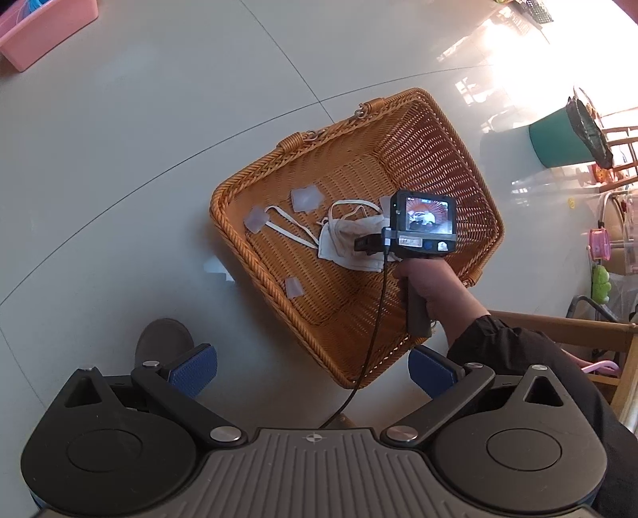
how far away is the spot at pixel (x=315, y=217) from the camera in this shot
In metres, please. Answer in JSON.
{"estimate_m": 0.534}
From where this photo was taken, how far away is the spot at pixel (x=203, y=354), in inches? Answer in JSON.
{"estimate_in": 4.7}
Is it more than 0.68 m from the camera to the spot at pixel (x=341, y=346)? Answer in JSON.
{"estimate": false}
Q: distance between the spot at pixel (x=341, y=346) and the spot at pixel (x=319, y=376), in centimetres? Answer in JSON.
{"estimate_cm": 10.9}
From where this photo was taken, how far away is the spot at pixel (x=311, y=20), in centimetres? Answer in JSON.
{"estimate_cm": 54.7}
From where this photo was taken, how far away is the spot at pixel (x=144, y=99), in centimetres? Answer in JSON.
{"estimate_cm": 43.0}
